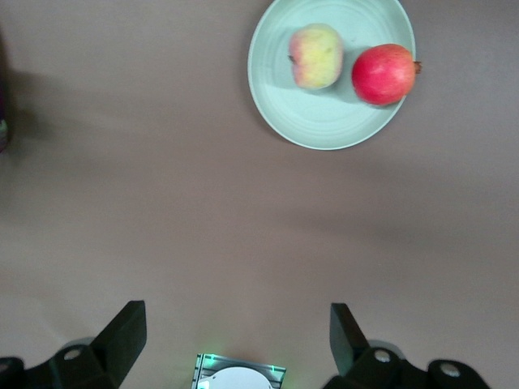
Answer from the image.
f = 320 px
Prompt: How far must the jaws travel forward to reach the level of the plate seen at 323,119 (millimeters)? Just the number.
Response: 325

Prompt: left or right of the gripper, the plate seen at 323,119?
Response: right

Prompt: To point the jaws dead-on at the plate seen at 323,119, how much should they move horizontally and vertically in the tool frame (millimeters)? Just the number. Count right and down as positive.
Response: (107, -138)

